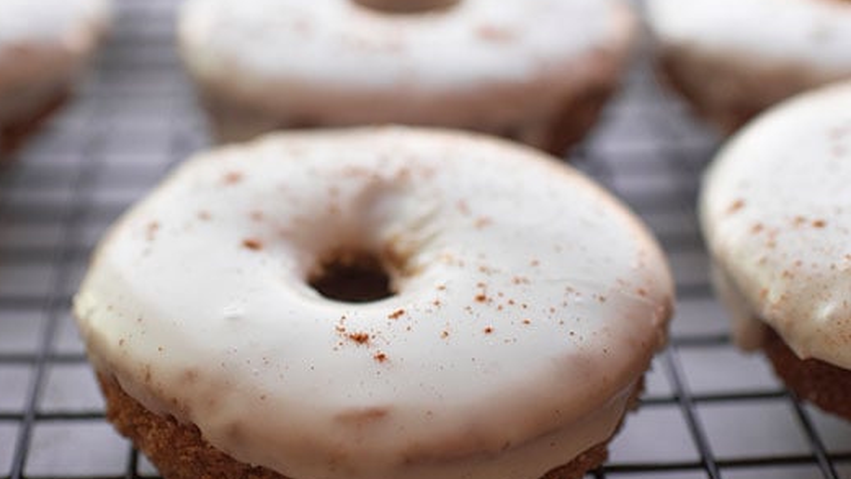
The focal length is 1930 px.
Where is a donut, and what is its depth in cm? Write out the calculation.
Pixel: (374, 329)
Endpoints: (85, 334), (668, 314)
Size in the image = √((668 − 85)² + (334 − 314)²) = 583 px
Real size ≈ 8.1 cm
Distance = focal length × real size ÷ size in the image = 1930 × 8.1 ÷ 583 = 26.8 cm
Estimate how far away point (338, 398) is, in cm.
25.6
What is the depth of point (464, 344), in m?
0.262
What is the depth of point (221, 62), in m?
0.346
